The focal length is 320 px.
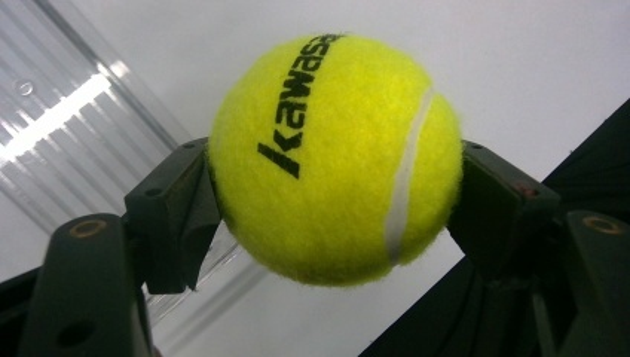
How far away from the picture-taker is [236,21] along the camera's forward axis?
18.8 centimetres

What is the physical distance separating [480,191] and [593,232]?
2.6cm

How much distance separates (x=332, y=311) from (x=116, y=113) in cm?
17.8

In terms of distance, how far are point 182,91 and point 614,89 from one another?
12.20 inches

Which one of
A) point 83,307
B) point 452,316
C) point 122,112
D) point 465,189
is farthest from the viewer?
point 452,316

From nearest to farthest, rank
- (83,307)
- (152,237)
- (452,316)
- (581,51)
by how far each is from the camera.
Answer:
(83,307), (152,237), (581,51), (452,316)

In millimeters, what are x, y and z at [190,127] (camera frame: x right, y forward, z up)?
(-72, 188, 30)

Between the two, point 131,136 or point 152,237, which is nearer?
point 152,237

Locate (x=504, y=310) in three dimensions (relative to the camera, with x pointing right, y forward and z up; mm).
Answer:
(171, 285, -118)

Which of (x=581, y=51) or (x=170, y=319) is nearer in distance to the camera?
(x=170, y=319)

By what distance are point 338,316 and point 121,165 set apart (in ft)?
0.54

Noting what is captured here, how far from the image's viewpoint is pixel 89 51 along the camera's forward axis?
17.5cm

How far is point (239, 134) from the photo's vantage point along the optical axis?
0.08 meters

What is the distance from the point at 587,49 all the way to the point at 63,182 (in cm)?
35.9

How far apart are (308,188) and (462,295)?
26.6cm

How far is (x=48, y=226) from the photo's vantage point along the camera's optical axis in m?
0.18

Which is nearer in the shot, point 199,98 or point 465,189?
point 465,189

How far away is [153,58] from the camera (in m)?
0.18

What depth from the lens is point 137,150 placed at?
0.601 feet

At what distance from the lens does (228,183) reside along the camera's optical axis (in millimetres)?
85

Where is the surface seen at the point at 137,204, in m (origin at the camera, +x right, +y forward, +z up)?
(-0.039, 0.071, -0.006)

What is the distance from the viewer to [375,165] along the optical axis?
2.75 inches

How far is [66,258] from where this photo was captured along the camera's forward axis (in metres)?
0.06
